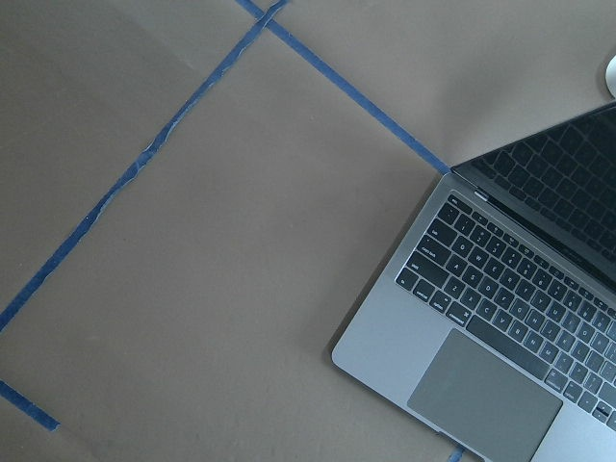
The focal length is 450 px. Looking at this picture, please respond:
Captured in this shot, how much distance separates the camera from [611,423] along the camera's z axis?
439mm

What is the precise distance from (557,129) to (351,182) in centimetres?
18.3

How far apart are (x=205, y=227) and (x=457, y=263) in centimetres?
23.9

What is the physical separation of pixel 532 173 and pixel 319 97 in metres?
0.20

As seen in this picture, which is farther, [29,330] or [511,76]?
[511,76]

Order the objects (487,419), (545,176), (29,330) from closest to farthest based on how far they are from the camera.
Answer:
1. (545,176)
2. (29,330)
3. (487,419)

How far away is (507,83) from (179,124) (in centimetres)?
32.5

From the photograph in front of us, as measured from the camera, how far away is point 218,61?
0.41 meters

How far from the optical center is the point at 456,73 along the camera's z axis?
44.4 cm

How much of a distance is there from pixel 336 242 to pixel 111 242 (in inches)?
7.87

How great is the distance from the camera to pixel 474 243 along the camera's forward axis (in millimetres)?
434

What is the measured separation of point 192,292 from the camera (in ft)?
1.30

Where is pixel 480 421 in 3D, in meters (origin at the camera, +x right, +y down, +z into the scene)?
(0.164, 0.178, 0.425)

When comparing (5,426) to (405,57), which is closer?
(5,426)

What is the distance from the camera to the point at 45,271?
0.38 m

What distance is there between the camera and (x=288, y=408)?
1.325 ft

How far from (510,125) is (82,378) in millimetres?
464

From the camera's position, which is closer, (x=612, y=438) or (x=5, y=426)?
(x=5, y=426)

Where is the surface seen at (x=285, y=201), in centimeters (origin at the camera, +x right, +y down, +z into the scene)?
(-2.1, -3.0, 41.3)

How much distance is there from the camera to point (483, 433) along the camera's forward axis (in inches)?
16.72

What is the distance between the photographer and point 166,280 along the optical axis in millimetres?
395

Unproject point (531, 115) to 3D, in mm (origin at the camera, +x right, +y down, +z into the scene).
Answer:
(226, -120, 453)

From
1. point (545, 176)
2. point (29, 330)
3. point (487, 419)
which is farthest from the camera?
point (487, 419)
